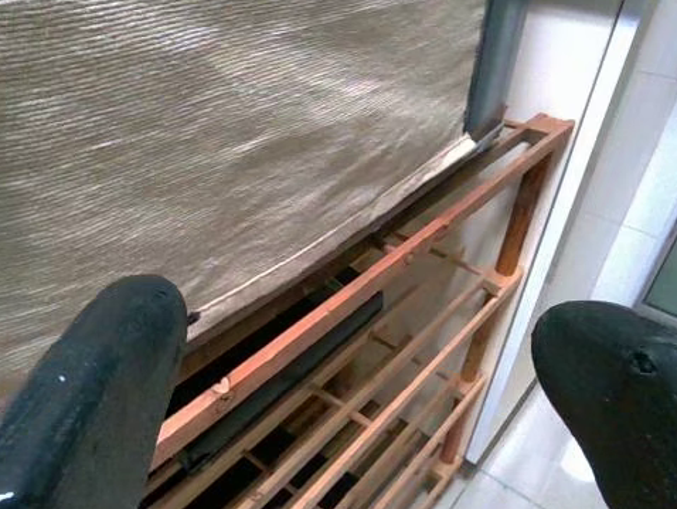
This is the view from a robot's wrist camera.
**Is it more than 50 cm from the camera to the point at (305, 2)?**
no

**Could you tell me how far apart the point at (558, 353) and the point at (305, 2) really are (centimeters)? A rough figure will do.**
I'd say 17 cm.

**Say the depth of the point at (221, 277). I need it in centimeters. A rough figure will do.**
Looks like 23 cm.

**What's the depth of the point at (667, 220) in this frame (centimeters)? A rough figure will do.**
Somewhere near 95 cm.

